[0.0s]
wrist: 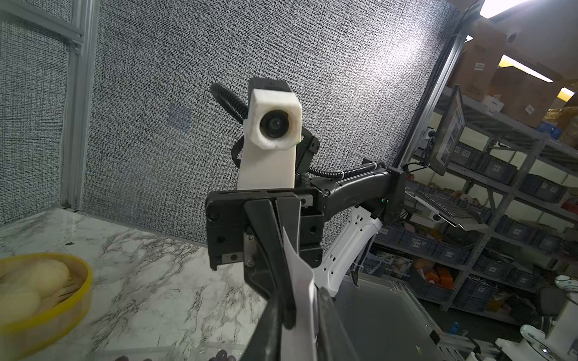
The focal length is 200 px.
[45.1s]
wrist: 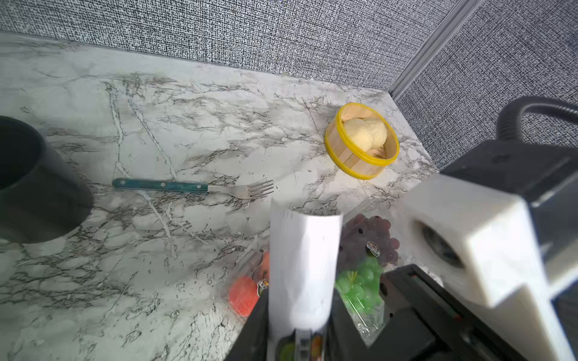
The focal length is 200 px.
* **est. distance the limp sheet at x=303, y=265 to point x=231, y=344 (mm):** 32
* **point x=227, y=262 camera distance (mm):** 272
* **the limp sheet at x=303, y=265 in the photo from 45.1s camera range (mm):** 65
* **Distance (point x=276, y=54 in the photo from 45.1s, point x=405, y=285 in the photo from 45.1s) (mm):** 522
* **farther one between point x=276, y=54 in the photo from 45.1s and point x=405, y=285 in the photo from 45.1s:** point x=276, y=54 in the photo from 45.1s
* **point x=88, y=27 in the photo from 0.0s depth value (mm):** 519
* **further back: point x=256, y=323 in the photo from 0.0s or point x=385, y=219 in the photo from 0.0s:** point x=385, y=219 in the photo from 0.0s
